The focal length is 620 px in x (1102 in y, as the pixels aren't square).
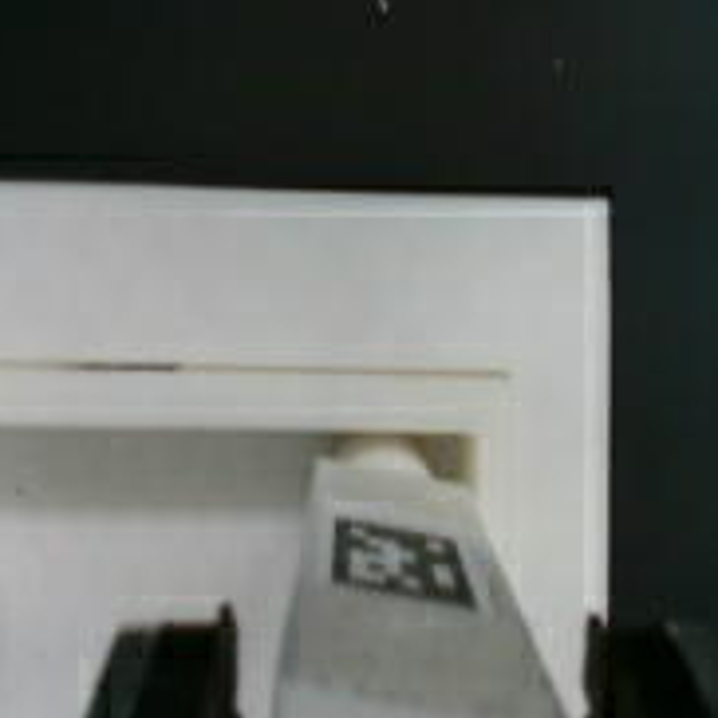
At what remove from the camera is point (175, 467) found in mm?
153

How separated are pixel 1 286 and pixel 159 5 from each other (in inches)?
2.09

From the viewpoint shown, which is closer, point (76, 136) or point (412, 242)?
point (412, 242)

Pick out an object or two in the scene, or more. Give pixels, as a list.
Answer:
- leg (404, 593)

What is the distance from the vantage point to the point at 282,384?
0.412 feet

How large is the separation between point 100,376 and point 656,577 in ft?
0.436

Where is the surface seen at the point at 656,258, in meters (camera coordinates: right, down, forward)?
(0.074, -0.014, 0.154)

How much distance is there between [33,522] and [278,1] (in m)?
0.093

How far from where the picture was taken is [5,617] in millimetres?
154

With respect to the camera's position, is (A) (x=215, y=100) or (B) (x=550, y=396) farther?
(A) (x=215, y=100)

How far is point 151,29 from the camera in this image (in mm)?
152

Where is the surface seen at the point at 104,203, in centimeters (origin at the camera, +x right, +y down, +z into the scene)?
(-5.1, -1.7, 12.5)

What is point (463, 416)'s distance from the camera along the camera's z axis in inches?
4.96

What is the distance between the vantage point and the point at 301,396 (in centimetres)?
12.6

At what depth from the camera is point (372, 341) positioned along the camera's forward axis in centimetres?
12.5

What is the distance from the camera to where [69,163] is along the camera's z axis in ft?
0.503

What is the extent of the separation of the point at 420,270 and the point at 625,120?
6.5 centimetres
